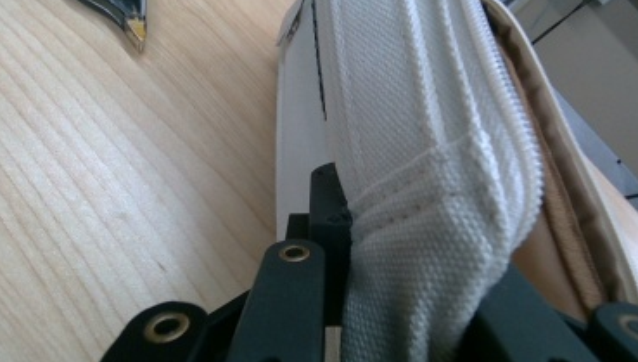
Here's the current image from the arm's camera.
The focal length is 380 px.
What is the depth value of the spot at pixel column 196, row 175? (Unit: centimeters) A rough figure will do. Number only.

17

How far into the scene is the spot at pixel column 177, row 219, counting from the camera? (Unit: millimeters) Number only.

159

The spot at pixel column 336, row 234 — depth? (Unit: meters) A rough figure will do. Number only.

0.08

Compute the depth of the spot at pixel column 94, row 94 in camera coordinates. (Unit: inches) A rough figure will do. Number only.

7

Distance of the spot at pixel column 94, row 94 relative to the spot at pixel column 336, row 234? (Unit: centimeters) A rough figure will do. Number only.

14

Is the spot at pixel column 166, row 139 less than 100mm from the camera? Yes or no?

No

